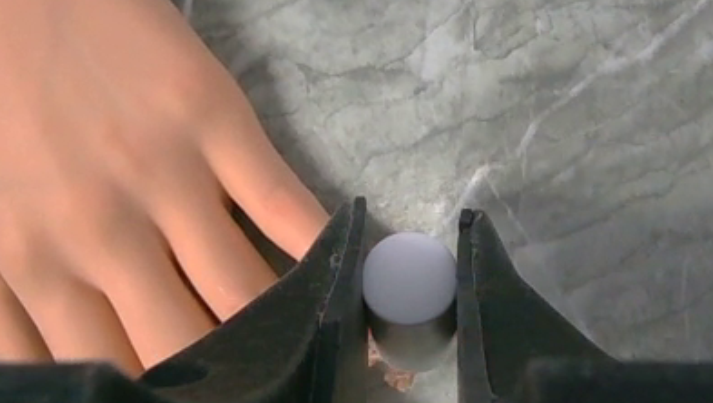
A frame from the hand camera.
Measured from the camera, the closer of the spot at (167, 382) and the spot at (40, 113) is the spot at (167, 382).
Looking through the camera, the round white cap at (410, 278) is about 0.12 m away.
Relative to the spot at (269, 402), the spot at (198, 146) is further back by 0.12 m.
From the look of it, the spot at (507, 331) is 0.09 m from the camera.
